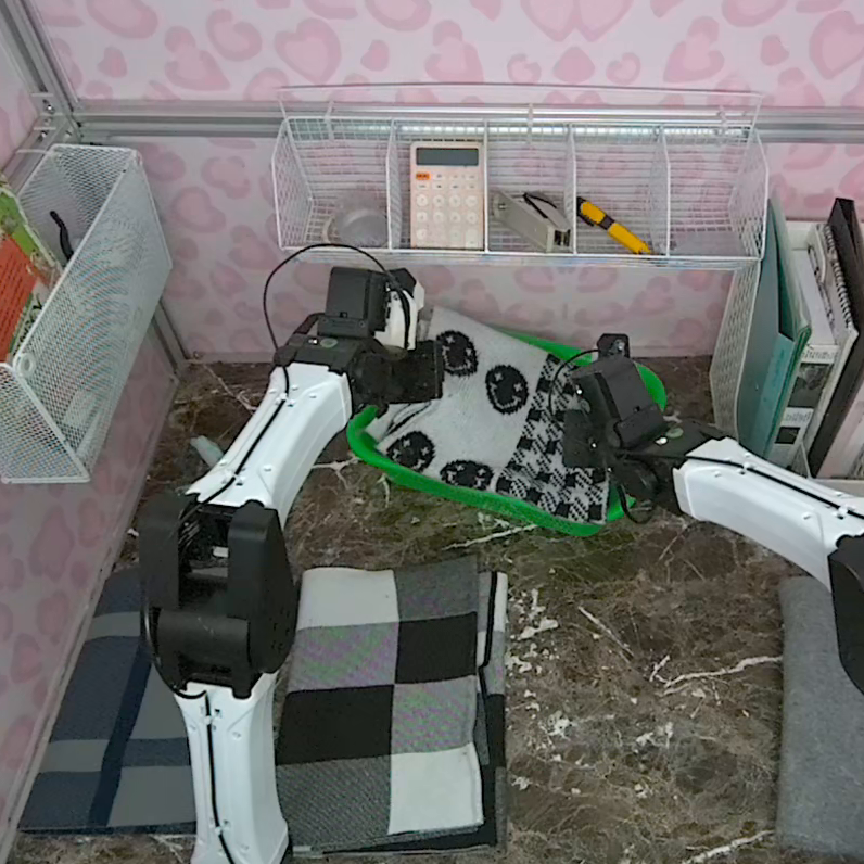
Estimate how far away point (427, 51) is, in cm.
92.9
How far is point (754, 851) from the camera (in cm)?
79.8
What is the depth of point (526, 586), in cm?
98.7
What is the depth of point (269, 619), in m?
0.56
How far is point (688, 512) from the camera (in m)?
0.71
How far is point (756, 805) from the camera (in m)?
0.82
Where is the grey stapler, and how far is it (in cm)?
(549, 229), 91.3 cm
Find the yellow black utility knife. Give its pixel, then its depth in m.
(624, 237), 0.992 m
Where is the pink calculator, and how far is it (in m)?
(447, 176), 0.964 m
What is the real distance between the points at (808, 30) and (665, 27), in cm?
16.2
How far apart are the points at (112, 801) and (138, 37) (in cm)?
81.7
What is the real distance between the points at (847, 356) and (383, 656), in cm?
61.0
